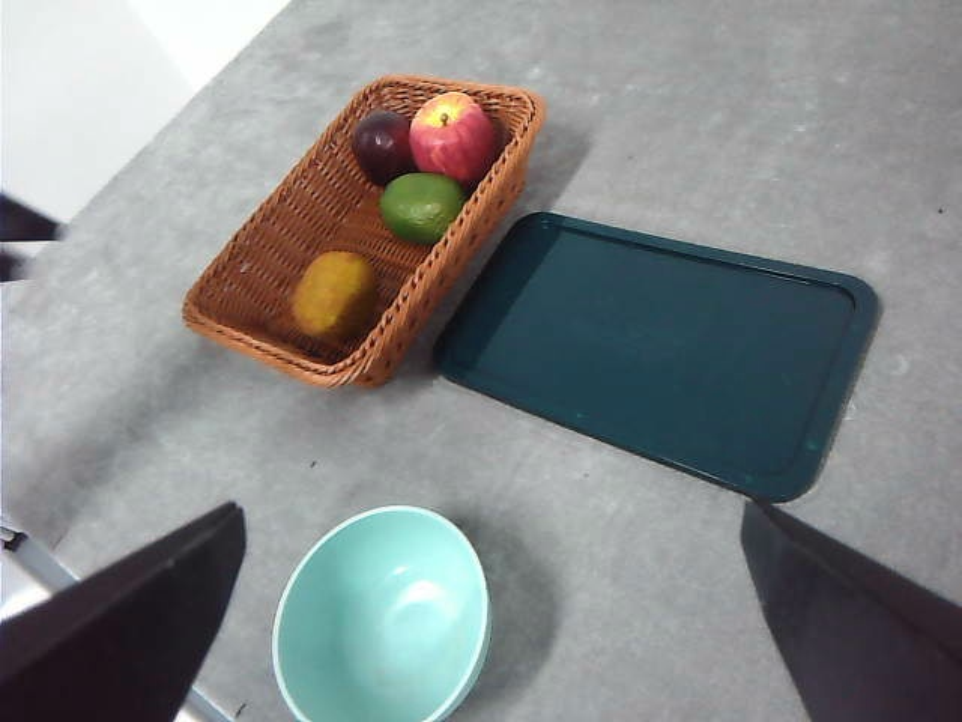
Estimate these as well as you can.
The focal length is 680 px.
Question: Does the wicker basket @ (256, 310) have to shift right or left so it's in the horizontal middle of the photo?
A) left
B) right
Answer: B

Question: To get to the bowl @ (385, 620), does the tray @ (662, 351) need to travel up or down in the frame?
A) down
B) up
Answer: A

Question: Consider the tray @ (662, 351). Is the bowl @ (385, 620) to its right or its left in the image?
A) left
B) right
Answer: A

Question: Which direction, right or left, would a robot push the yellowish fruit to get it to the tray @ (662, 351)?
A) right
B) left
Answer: A

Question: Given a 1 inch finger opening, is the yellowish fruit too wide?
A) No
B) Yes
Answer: B

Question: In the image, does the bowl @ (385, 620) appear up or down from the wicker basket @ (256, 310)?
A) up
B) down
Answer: B

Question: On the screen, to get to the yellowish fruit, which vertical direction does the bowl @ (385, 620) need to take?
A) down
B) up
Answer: B

